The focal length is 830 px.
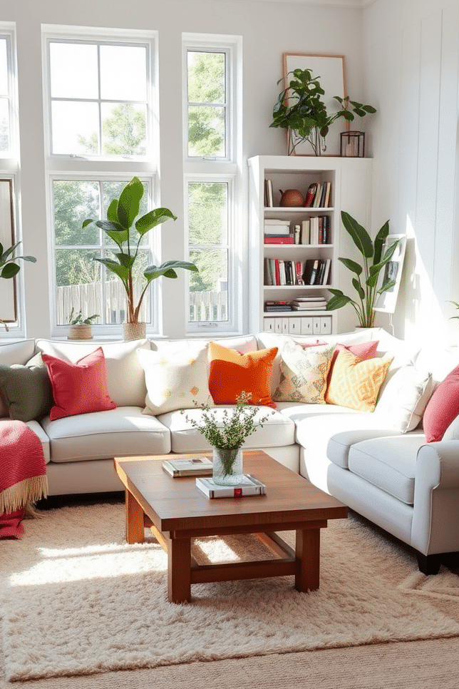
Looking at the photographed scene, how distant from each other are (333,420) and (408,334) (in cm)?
200

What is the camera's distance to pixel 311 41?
719 centimetres

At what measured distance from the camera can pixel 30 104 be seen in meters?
6.70

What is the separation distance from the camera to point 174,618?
10.3 feet

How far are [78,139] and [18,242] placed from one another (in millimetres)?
1059

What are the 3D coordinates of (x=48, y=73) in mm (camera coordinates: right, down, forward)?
(-1499, -2240, 6853)

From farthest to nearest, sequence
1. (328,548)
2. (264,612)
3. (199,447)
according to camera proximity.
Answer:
1. (199,447)
2. (328,548)
3. (264,612)

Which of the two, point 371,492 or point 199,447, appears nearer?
point 371,492

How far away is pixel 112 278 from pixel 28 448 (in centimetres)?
297

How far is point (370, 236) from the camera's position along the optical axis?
23.6 ft

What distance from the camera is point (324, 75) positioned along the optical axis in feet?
23.7

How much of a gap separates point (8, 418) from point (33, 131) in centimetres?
284

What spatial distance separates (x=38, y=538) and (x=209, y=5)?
4.80m

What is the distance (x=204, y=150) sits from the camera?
7.22m

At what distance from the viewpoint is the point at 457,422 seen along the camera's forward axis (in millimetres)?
3864

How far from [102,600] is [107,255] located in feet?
13.6

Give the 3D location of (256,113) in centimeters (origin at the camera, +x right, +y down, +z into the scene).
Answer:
(23, -198, 713)

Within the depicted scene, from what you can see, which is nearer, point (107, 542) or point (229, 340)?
point (107, 542)

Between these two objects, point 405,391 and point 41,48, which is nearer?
point 405,391

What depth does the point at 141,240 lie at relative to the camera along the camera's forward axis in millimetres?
7038

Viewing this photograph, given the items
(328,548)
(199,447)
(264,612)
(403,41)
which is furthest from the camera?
(403,41)

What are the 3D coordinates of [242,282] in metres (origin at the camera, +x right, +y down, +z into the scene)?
(0.11, -0.54, 7.27)

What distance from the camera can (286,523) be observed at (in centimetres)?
333
